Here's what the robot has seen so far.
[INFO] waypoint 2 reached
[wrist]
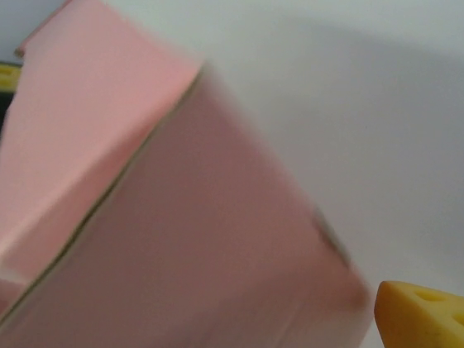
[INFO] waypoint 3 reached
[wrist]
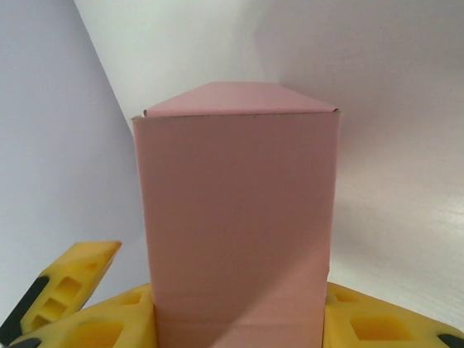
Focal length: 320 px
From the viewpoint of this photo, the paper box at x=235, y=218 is 70 mm away.
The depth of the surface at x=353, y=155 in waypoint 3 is 166 mm.
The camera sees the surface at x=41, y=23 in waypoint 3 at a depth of 583 mm.
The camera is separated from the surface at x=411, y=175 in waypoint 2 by 227 mm.
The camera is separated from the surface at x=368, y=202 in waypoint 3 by 171 mm.
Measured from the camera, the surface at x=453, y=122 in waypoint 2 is 230 mm away.
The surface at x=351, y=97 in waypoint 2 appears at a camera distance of 273 mm.
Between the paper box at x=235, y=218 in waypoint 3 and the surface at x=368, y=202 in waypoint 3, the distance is 125 mm.
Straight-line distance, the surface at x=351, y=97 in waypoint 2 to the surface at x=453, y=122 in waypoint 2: 77 mm.
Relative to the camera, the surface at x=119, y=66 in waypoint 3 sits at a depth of 514 mm.
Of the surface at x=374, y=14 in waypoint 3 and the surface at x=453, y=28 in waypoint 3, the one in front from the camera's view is the surface at x=453, y=28 in waypoint 3.
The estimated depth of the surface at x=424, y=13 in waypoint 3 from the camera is 108 mm.
